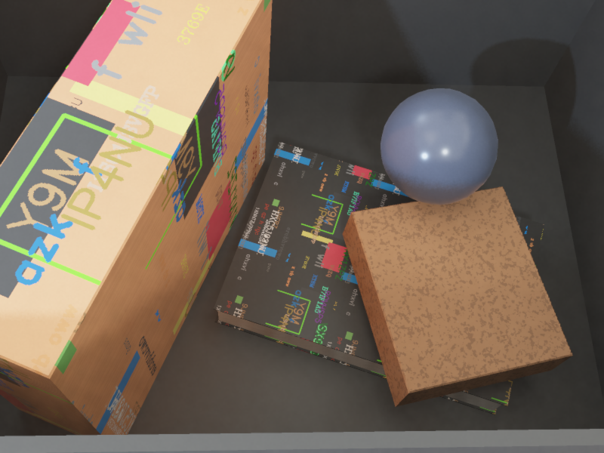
(1) depth check: the point at (x=53, y=362) vs the box at (x=452, y=295), which is farther
Solution: the box at (x=452, y=295)
(2) depth check: the point at (x=407, y=53) vs the ball at (x=439, y=146), which is farther
Solution: the point at (x=407, y=53)
(3) depth check: the point at (x=424, y=20) vs the point at (x=332, y=443), which is farther
Solution: the point at (x=424, y=20)
